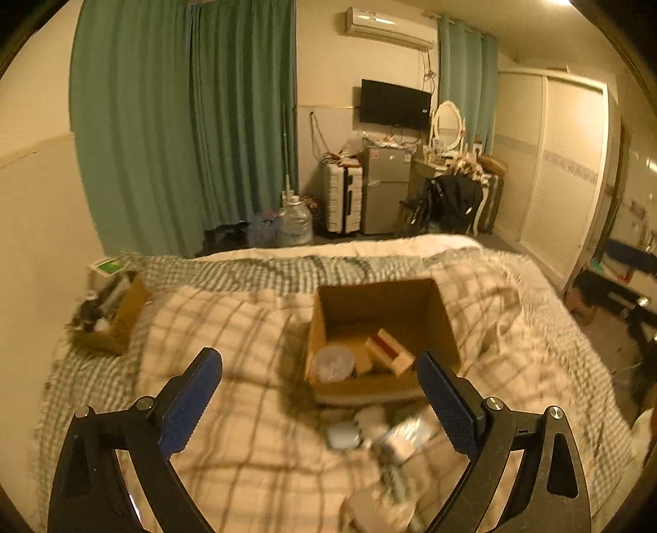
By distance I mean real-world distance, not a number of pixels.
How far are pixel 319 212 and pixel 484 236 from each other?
179.8cm

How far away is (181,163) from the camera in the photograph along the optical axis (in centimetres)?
156.8

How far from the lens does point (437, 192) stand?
4.500ft

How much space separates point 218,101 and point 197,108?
0.636ft

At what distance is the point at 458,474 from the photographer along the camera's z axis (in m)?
0.208

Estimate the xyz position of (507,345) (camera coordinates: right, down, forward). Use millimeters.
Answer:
(352, 122, 364)

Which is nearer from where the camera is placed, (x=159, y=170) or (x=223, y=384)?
(x=223, y=384)

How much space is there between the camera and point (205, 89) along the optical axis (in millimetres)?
1570

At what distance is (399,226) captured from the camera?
1.865m

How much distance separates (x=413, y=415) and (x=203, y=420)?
0.991ft

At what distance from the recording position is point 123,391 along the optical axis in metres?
0.363

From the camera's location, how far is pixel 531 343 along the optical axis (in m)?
0.355

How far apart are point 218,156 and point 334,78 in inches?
50.04

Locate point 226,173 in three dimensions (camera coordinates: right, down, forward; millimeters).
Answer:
(-861, -992, 2077)

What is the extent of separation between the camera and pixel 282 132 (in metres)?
2.005

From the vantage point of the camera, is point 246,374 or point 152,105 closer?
point 246,374

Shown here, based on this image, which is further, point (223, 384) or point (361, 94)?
point (361, 94)

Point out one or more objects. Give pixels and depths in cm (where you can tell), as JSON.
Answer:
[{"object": "red-and-white medicine box", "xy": [388, 351], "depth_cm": 33.4}, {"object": "clear plastic bottle", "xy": [333, 363]}, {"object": "open cardboard box", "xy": [411, 293], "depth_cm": 44.3}]
